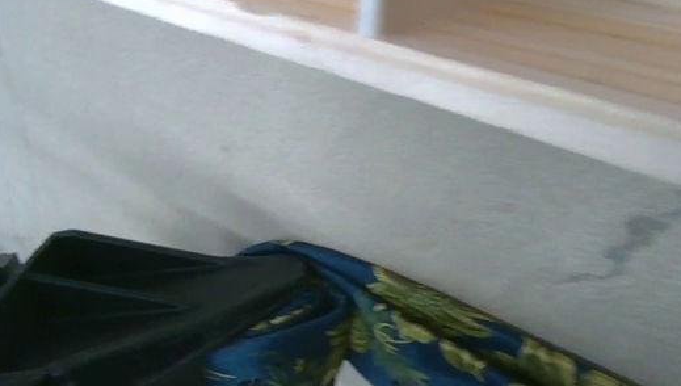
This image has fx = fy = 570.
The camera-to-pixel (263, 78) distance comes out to 0.166 m.
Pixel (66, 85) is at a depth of 0.246 m.
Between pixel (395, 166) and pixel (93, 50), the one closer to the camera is pixel (395, 166).
